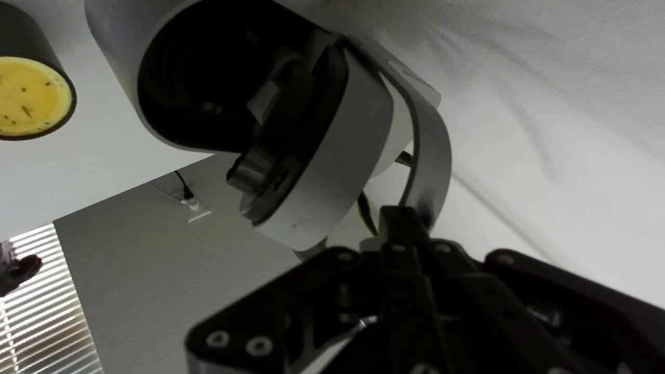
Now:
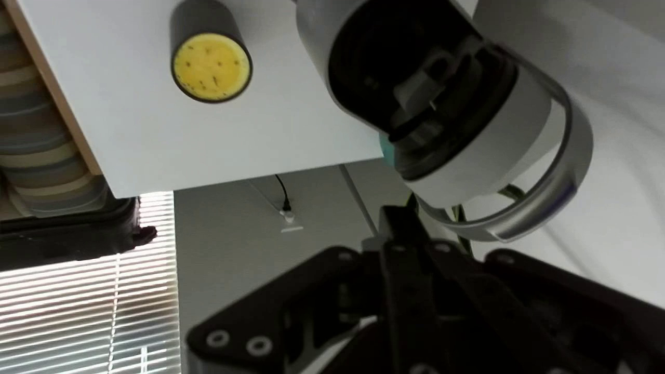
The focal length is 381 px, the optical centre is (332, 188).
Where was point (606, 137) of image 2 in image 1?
[480, 74]
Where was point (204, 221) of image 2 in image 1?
[96, 232]
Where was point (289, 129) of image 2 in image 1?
hidden
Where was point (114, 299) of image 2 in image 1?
[11, 349]
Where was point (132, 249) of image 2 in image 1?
[15, 288]
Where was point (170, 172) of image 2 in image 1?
[19, 212]
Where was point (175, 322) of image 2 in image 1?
[93, 351]
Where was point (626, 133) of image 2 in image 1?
[496, 68]
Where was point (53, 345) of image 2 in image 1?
out of view
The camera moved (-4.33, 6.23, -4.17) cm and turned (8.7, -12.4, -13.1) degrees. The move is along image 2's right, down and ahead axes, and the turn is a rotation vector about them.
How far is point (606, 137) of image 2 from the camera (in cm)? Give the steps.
Match in image 1: (480, 74)
Lens distortion: small
Corrected for the turn = (480, 74) rotated by (-8.7, 12.4, 13.1) degrees = (597, 174)
Disparity in y = 174 − 137 = 37 px
Pixels from centre = 174 − 188 = -14 px
Depth = (focal length × move down − pixels from centre × move ahead) ÷ disparity = (381 × 6.23 − (-14) × (-4.17)) ÷ 37 = (2373.63 − 58.38) ÷ 37 = 2315.25 ÷ 37 = 62.6 cm
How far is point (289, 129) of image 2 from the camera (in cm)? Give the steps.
Match in image 1: hidden, so can't triangulate
Depth by eye ≈ 66.6 cm
